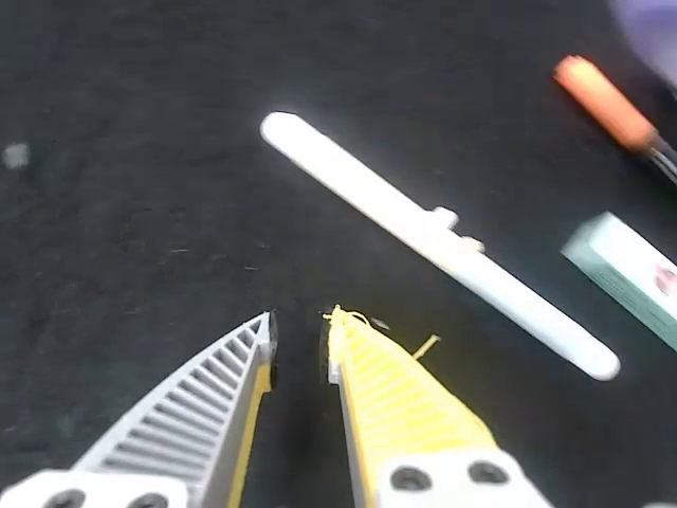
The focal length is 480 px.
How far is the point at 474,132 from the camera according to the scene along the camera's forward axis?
180mm

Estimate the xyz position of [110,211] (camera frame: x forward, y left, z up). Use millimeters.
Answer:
(150, 67, 12)

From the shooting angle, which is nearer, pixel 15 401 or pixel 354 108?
pixel 15 401

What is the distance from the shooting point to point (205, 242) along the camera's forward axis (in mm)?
153

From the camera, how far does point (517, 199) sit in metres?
0.176

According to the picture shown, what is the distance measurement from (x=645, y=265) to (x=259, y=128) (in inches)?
5.44

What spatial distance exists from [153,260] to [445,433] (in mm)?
102

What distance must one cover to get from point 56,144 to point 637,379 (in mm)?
208

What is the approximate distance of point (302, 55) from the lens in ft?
0.583

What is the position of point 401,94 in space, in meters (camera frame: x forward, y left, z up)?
(0.180, -0.028, 0.057)

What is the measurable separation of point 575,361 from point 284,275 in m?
0.100

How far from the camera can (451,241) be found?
0.515 feet

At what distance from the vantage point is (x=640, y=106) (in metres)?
0.196

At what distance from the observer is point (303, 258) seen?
157 millimetres

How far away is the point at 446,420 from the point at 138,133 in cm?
13.0

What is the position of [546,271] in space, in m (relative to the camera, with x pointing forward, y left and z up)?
(0.170, -0.078, -0.008)

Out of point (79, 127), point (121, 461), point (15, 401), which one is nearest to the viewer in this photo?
point (121, 461)

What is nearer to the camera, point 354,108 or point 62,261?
point 62,261

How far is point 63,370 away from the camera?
0.450ft

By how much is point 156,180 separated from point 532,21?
0.163 m

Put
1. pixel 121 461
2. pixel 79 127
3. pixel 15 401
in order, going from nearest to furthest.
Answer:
pixel 121 461
pixel 15 401
pixel 79 127

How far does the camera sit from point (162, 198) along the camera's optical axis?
15.4 centimetres

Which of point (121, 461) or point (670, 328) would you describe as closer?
point (121, 461)
